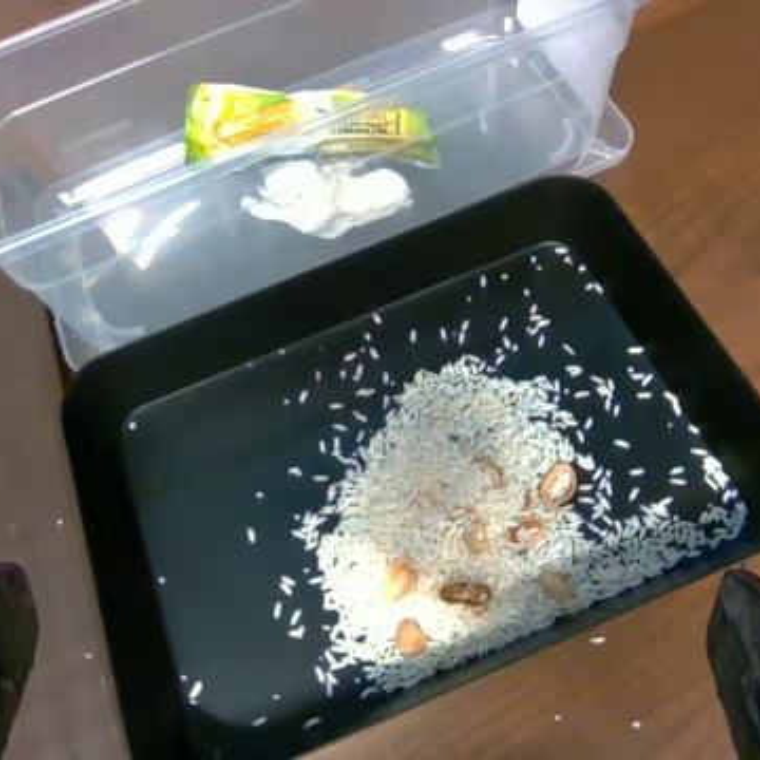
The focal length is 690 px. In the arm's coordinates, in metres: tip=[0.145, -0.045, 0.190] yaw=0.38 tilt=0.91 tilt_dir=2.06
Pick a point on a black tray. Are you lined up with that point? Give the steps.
Black tray: pixel (188, 421)
Spot straight below the gripper: (431, 691)
Error right in the image ≈ -0.113 m
Error up in the image ≈ 0.118 m
Image right, in the arm's axes = (cos(yaw), sin(yaw)) = (cos(0.38), sin(0.38)) = (0.929, 0.371)
Image up, in the arm's axes = (-sin(yaw), cos(yaw)) = (-0.371, 0.929)
Move = error right × image right + error up × image up = -0.113 × (0.929, 0.371) + 0.118 × (-0.371, 0.929) = (-0.149, 0.068) m
Target = tip + move = (0.145, -0.045) + (-0.149, 0.068) = (-0.004, 0.023) m
Length of the move = √((-0.149)² + 0.068²) = 0.164 m
Lined up (within 0.02 m)? 0.164 ≥ 0.02, so no
